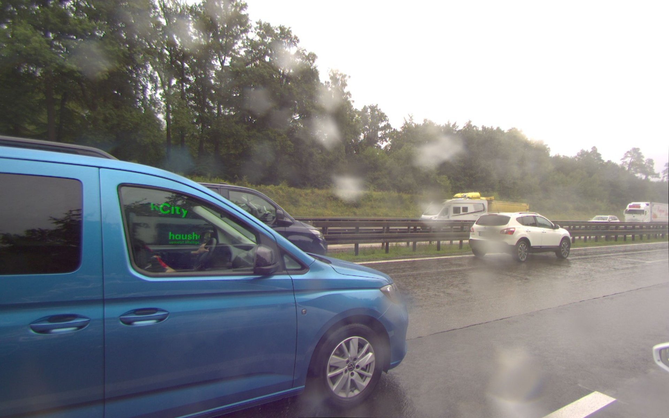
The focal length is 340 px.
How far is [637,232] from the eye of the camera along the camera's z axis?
85.5ft

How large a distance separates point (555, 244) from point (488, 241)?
296 centimetres

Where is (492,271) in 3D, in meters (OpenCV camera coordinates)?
(5.02, 1.87, 11.10)

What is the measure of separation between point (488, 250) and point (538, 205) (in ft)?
237

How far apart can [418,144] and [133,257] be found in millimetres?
71771

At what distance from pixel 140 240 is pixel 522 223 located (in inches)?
473

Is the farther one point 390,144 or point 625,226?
point 390,144

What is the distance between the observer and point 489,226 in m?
11.2

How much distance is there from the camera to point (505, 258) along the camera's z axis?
11.1m

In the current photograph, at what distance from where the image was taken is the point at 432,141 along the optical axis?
68.1 m

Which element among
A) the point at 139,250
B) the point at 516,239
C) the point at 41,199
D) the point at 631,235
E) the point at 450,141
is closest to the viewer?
the point at 41,199

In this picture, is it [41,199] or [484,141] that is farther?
[484,141]

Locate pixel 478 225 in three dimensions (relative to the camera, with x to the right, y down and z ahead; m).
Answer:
(4.71, 0.45, 11.41)

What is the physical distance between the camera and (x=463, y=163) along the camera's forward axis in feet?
249

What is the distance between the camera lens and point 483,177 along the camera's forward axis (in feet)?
246

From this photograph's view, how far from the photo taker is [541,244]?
11.7 metres

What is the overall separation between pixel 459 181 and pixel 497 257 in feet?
205

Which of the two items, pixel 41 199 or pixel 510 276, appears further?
pixel 510 276

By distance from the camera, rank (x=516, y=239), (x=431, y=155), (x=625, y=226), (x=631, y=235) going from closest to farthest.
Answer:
(x=516, y=239)
(x=625, y=226)
(x=631, y=235)
(x=431, y=155)

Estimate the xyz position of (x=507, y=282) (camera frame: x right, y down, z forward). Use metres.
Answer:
(5.43, 2.18, 10.93)

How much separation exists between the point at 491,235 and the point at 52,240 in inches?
445

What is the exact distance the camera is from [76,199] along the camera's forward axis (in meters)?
1.93

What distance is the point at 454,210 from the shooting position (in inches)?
1221
